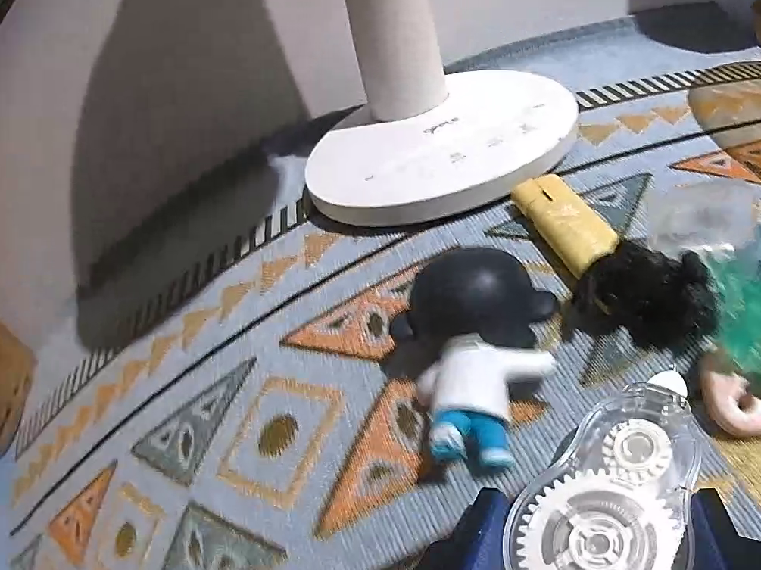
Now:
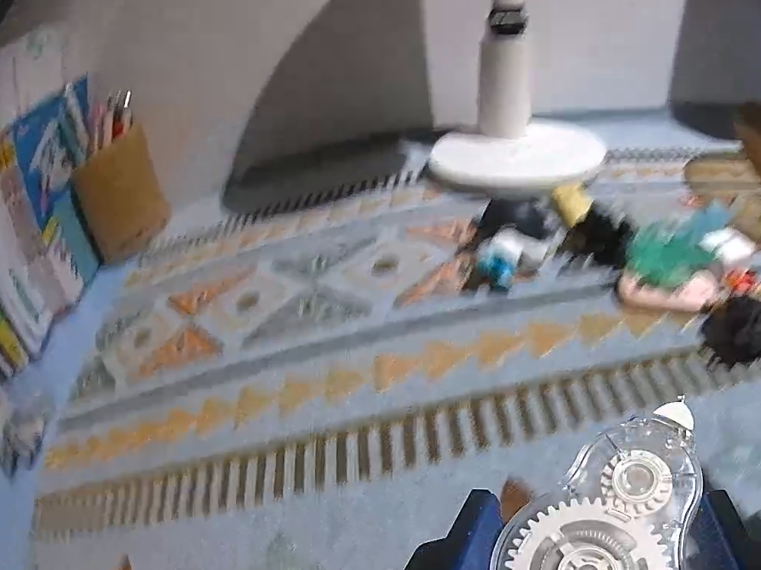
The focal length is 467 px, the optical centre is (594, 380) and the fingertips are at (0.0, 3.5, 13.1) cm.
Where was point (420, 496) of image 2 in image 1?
out of view
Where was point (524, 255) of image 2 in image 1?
[512, 379]
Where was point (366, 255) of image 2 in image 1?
[246, 416]
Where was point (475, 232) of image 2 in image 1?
[406, 320]
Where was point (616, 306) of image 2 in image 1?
[710, 444]
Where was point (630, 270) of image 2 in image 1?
[720, 363]
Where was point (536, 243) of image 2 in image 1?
[529, 354]
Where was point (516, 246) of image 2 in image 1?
[494, 375]
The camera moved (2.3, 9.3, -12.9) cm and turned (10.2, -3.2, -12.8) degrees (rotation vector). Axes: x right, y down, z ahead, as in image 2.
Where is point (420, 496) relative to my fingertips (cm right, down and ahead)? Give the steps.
Same point in image 1: out of view, so can't triangulate
Depth ≈ 17.0 cm
Right of the camera ≈ -6.8 cm
Down from the camera ≈ 4.5 cm
Offset = (right, down, depth) - fingertips = (-6.8, 4.5, 17.0) - (0.0, 3.5, 13.1) = (-6.8, 1.0, 3.9) cm
Between the fingers? no
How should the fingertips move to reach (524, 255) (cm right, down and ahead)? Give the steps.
Same point in image 1: (512, 379)
Lens distortion: small
With the camera's turn undone = (512, 379) rotated by (-10.2, 3.2, 12.8) degrees = (531, 446)
Disparity in y = 446 - 255 = 191 px
Pixels from centre = 446 - 380 = 66 px
Depth = (focal length * move down - pixels from centre * move ahead) / disparity = (467 * 9.3 - 66 * (-12.9)) / 191 = (4343.1 - (-851.4)) / 191 = 5194.5 / 191 = 27.2 cm
Right of the camera ≈ -4.2 cm
Down from the camera ≈ -7.5 cm
Offset = (right, down, depth) - fingertips = (-4.2, -7.5, 27.2) - (0.0, 3.5, 13.1) = (-4.2, -11.0, 14.1) cm
Between the fingers? no
